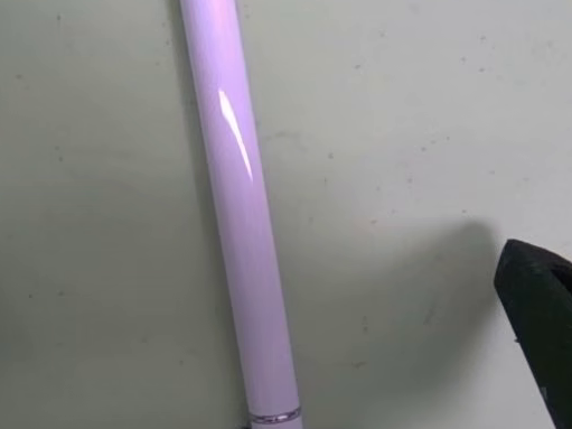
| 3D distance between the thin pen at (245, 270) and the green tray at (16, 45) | 2 inches |
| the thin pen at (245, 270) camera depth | 5 inches |
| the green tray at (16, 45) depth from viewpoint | 5 inches |
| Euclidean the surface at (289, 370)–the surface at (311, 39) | 2 inches |
